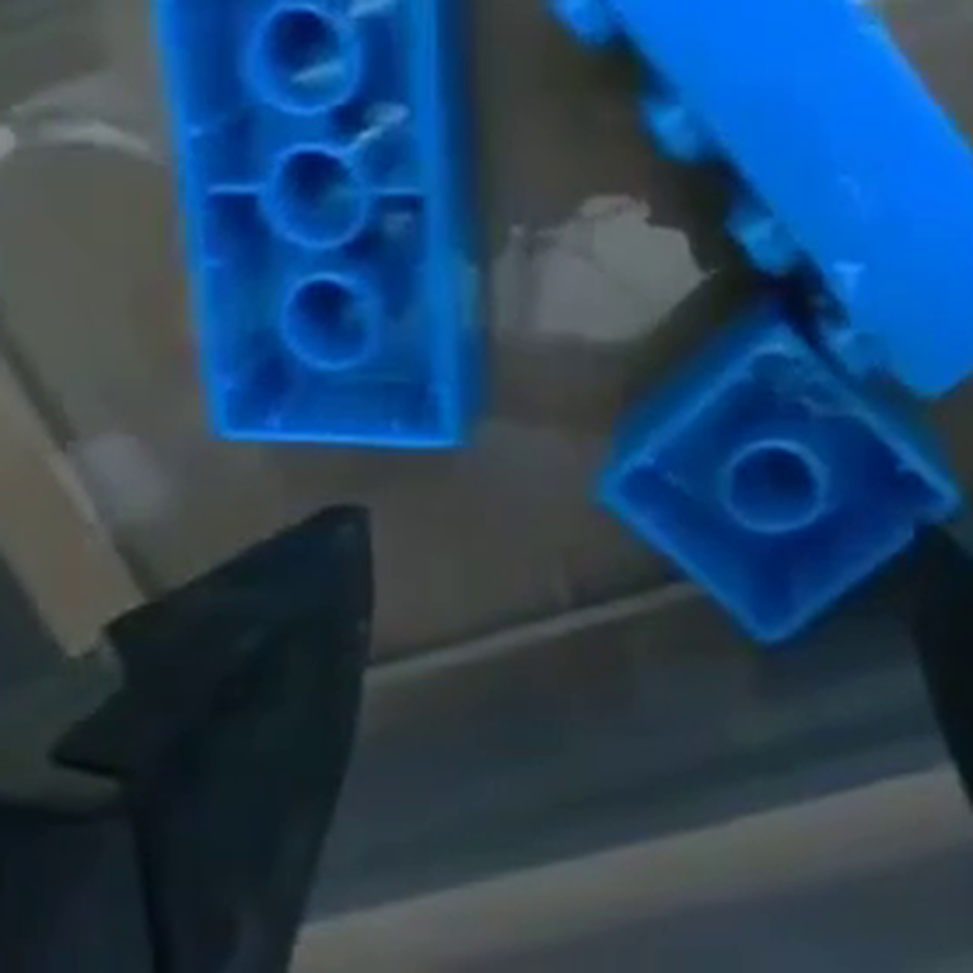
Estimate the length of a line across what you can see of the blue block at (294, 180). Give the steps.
Actual size ≈ 3.3 cm
Edge pixels: (184, 188), (463, 170)
Apparent size = √((463 - 184)² + (188 - 170)²) = 280 px
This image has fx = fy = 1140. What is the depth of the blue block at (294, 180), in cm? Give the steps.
Depth = focal length × actual size / apparent size = 1140 × 3.3 / 280 = 13.4 cm
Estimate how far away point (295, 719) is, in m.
0.08
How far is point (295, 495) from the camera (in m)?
0.18
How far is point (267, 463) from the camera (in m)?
0.18
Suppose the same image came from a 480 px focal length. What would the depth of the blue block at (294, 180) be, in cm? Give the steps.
Depth = focal length × actual size / apparent size = 480 × 3.3 / 280 = 5.7 cm
